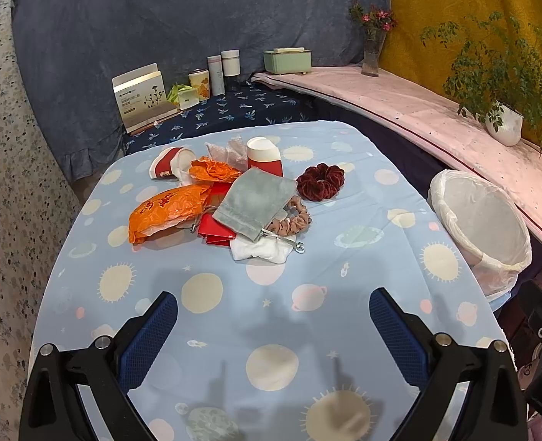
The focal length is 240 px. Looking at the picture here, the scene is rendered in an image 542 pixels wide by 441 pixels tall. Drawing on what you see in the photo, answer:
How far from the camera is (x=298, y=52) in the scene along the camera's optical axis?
81.8 centimetres

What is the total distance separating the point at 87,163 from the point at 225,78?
27.99 inches

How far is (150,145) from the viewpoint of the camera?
61.7cm

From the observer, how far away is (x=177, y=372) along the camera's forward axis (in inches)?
7.46

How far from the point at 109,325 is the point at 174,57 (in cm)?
98.9

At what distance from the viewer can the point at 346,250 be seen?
0.29m

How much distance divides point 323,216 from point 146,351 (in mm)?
291

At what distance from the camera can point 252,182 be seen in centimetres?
30.5

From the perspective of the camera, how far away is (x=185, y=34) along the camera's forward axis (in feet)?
2.29

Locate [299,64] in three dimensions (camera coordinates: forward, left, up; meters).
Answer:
(0.862, -0.123, 0.681)

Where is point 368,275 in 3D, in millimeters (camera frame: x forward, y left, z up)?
(258, -115, -65)

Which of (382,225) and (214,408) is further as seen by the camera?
(382,225)

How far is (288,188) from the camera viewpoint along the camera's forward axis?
0.977 feet

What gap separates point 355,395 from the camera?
16.5cm

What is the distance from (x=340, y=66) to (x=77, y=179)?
1413 mm

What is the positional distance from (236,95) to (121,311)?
0.94m

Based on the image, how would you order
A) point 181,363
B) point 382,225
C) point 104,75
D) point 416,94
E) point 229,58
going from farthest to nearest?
point 229,58, point 416,94, point 104,75, point 382,225, point 181,363

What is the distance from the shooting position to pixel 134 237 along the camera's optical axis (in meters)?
0.30

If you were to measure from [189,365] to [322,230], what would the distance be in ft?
0.77

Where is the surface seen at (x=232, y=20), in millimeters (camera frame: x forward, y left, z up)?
(740, 167, 866)

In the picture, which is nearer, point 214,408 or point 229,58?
point 214,408

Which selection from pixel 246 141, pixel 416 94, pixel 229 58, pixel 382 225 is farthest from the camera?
pixel 229 58
